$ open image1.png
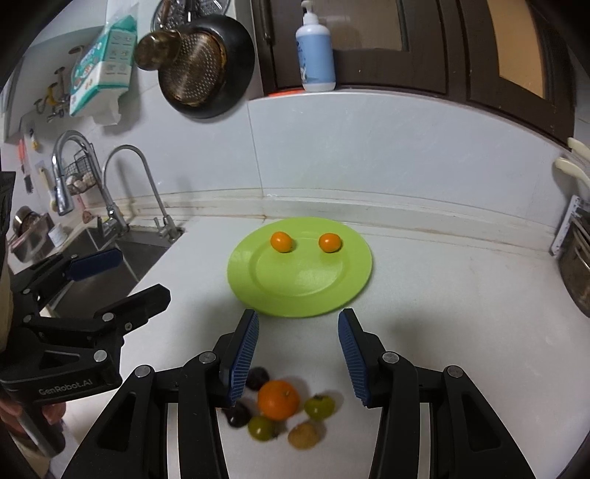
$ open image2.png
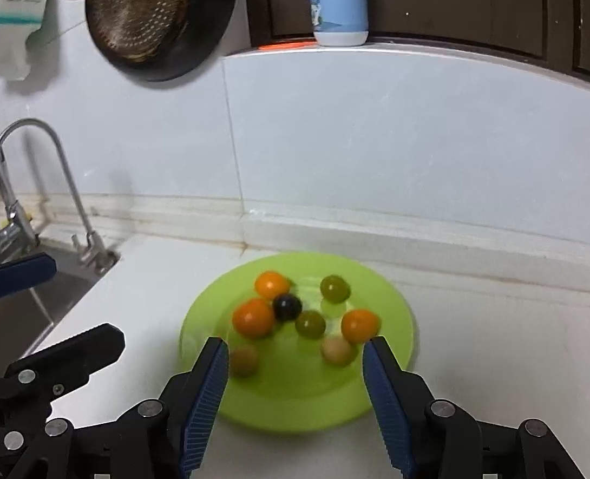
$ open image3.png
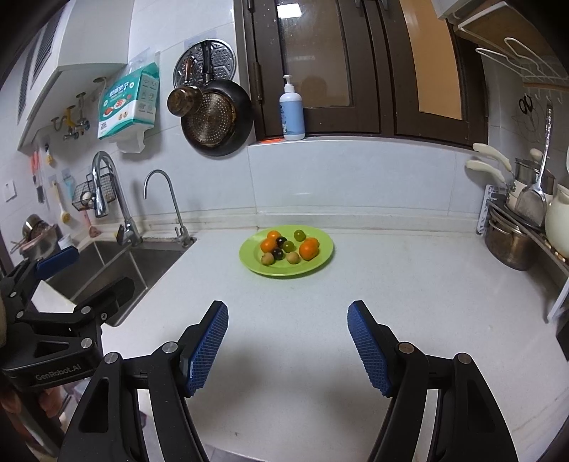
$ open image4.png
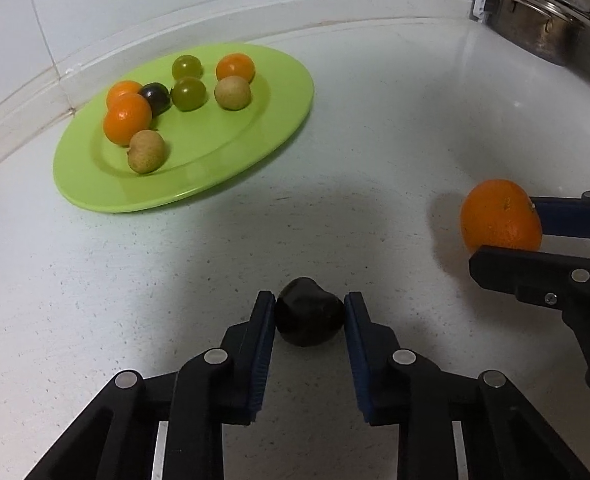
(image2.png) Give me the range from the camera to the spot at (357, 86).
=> 0.304m
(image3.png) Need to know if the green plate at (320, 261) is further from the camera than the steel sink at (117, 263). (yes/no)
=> no
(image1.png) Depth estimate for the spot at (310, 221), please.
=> 0.411m
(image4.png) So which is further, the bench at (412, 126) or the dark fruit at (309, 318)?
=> the bench
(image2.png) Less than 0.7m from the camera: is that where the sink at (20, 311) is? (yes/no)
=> yes
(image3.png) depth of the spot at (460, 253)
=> 0.436m
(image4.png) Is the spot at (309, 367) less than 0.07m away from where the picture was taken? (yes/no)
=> no
